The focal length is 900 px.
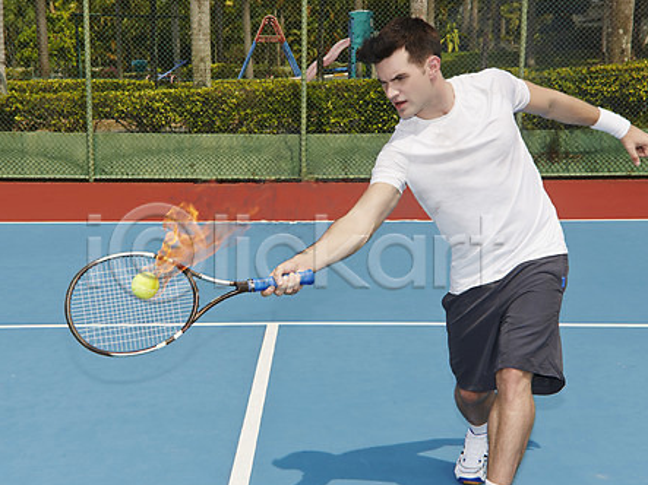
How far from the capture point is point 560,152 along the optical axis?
44.9 ft

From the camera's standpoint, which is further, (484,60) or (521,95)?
(484,60)

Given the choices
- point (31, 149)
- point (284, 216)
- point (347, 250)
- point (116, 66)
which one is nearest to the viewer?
point (347, 250)

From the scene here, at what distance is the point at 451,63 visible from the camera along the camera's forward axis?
49.9 ft

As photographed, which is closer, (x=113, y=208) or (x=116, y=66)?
(x=113, y=208)

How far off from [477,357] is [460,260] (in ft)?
1.31

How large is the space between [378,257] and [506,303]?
5.28 metres

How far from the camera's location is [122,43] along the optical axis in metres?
20.5

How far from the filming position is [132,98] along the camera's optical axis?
45.9 ft

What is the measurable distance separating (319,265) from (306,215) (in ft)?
26.8

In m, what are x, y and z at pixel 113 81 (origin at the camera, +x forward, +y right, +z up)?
(23.62, -5.58, 4.28)

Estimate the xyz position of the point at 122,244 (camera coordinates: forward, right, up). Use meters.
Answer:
(9.57, -2.17, -0.02)

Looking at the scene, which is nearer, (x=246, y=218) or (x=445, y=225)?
(x=445, y=225)

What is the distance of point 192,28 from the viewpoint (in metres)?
16.2

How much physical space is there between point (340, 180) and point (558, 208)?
3.38 metres

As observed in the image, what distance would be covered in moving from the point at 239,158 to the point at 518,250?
10.4 m

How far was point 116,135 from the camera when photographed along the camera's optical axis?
1346 cm

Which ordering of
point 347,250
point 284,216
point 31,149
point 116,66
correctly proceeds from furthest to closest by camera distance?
1. point 116,66
2. point 31,149
3. point 284,216
4. point 347,250

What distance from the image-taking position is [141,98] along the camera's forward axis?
1404 centimetres

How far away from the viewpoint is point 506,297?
3492 mm

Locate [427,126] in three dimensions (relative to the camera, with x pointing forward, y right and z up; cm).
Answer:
(350, 40, 45)

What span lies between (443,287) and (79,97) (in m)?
8.23

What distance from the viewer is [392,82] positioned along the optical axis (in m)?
3.40
